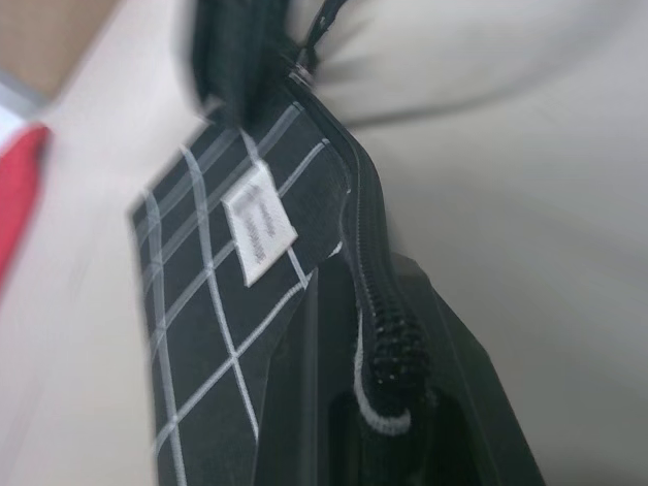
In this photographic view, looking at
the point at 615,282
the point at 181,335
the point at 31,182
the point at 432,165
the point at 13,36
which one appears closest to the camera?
the point at 615,282

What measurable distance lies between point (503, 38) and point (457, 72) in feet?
0.060

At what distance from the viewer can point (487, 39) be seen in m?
0.142

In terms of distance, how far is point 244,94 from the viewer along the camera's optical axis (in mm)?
167

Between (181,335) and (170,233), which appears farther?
(170,233)

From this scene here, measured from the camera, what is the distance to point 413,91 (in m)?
0.150

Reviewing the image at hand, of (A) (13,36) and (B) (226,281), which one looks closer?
(B) (226,281)

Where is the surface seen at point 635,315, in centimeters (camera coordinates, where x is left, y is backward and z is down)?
(-6.7, -8.6, 1.6)

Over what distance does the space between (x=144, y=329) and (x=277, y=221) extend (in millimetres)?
88

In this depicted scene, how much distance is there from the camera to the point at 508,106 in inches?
4.97

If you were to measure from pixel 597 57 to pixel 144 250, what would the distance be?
0.204 metres

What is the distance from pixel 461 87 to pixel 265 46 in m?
0.076

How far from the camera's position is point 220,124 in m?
0.194

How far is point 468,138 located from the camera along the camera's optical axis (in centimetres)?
12.8

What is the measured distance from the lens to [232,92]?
16.9 centimetres

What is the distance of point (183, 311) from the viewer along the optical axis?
0.162 metres

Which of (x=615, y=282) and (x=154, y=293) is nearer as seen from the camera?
(x=615, y=282)

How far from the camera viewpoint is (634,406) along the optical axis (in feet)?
0.263

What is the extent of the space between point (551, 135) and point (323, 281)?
3.33 inches

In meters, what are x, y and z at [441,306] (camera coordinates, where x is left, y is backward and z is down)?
(-0.021, -0.072, 0.011)

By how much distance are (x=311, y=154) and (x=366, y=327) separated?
0.300ft

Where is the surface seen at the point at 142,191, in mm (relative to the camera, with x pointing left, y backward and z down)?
(111, -250, -32)

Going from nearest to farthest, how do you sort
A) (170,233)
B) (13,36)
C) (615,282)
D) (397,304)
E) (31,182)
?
(397,304)
(615,282)
(170,233)
(31,182)
(13,36)
